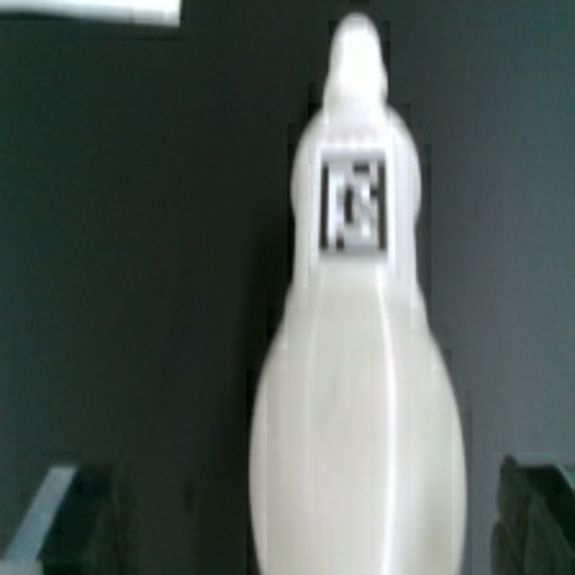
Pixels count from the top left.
I need to know which is nearer the camera, the spot at pixel (26,121) or the spot at pixel (473,455). Answer in a sentence.
=> In this photo, of the spot at pixel (26,121) and the spot at pixel (473,455), the one closer to the camera is the spot at pixel (473,455).
What is the distance between the camera and the spot at pixel (6,309)? Use m. Answer in a sentence.
=> The distance between the lens and the spot at pixel (6,309) is 0.160 m.
Depth check: is the spot at pixel (26,453) in front of the spot at pixel (329,211) from the camera's point of view? Return a boolean.
=> False
Less than 0.1 m from the camera: is that where the spot at pixel (517,183) is? Return a boolean.
=> False
Please give distance of the spot at pixel (473,455) from the spot at pixel (6,309). Use m. Answer in a sentence.
=> In the real scene, the spot at pixel (473,455) and the spot at pixel (6,309) are separated by 0.182 m, point to point.
Where along the depth axis is the spot at pixel (540,435), counting from the camera? Use m. Answer in a sentence.
=> In this image, the depth of the spot at pixel (540,435) is roughly 0.150 m.
How far apart are the spot at pixel (329,211) and the spot at pixel (26,453) in real space, point to point? Use m. Answer in a sentence.
=> In the real scene, the spot at pixel (329,211) and the spot at pixel (26,453) are separated by 0.122 m, point to point.
